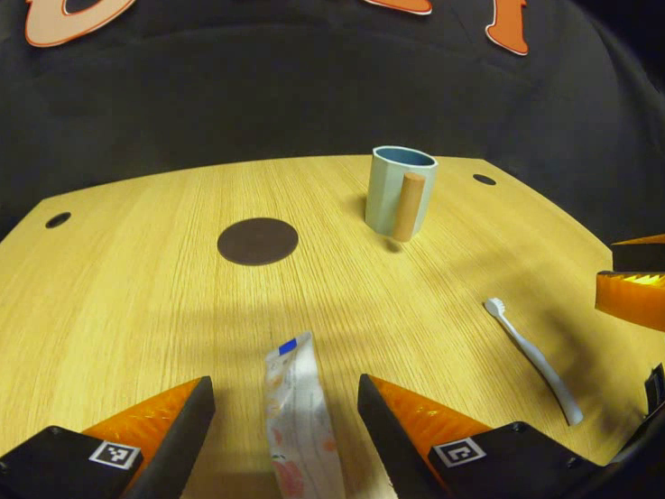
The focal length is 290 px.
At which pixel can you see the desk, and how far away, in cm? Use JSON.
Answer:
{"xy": [114, 307], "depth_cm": 23.5}

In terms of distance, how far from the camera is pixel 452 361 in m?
0.226

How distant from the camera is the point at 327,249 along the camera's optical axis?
348 mm

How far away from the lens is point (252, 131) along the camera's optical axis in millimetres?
581

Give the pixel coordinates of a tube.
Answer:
[300,421]

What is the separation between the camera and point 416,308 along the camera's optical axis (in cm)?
27.8

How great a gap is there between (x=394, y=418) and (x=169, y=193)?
528 millimetres

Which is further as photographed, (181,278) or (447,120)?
(447,120)

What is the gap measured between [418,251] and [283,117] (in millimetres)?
448

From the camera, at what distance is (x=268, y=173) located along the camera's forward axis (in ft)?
1.805

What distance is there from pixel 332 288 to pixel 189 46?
0.593 m

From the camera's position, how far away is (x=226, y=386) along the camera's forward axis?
190mm

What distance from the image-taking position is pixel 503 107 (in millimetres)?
654

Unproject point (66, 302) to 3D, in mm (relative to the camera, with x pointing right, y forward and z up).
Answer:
(-303, 222, -69)

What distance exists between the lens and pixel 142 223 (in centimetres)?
37.5

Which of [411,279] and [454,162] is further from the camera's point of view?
[454,162]

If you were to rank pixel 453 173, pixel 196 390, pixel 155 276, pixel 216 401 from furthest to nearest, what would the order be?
pixel 453 173 → pixel 155 276 → pixel 216 401 → pixel 196 390

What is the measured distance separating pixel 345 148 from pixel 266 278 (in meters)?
0.495

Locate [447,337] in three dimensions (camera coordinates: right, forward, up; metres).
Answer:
(0.113, 0.249, -0.092)
